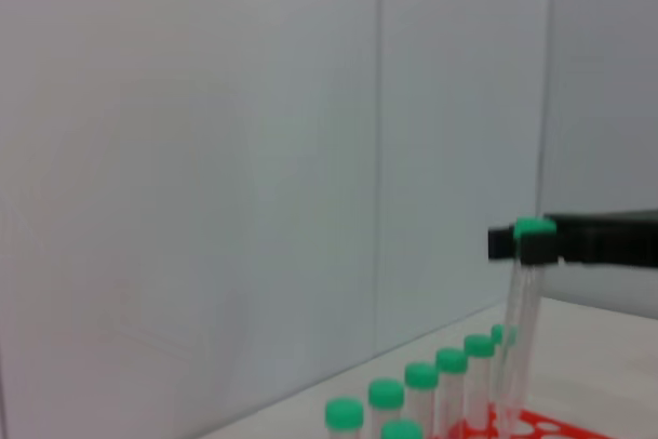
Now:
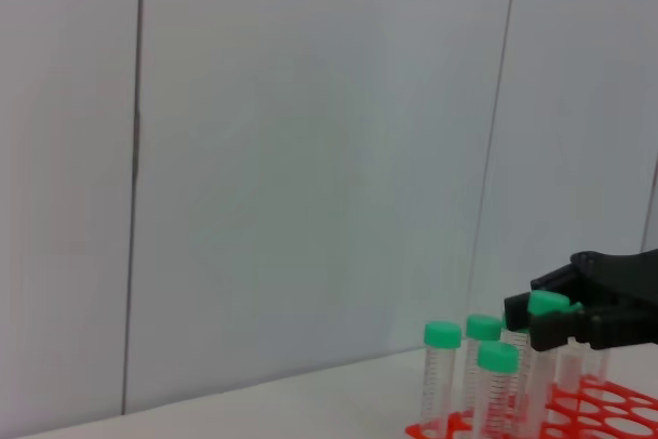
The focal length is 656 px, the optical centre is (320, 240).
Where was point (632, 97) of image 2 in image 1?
[513, 91]
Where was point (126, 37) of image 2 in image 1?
out of view
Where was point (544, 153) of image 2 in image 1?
[434, 159]
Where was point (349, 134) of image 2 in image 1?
[231, 176]
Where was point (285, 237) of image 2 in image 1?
[175, 295]
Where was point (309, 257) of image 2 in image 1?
[204, 311]
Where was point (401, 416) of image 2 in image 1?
out of view
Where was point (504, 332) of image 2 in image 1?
[407, 390]
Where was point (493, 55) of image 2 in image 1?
[372, 71]
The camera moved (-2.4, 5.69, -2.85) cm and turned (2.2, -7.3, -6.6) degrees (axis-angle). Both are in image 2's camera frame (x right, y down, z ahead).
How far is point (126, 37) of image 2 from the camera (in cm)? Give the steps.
In image 1: out of view, so can't triangulate
Estimated depth ≈ 44.4 cm
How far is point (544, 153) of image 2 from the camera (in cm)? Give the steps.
In image 1: (434, 159)
Lens distortion: small
With the camera's turn undone = (434, 159) rotated by (-2.2, 7.3, 6.6) degrees = (529, 201)
Shift in y = 201 - 153 = 48 px
Pixels from centre = 201 - 240 = -39 px
Depth = (focal length × move down - pixels from centre × move ahead) / shift = (656 × 5.69 - (-39) × (-2.85)) / 48 = (3732.64 - 111.15) / 48 = 3621.49 / 48 = 75.4 cm
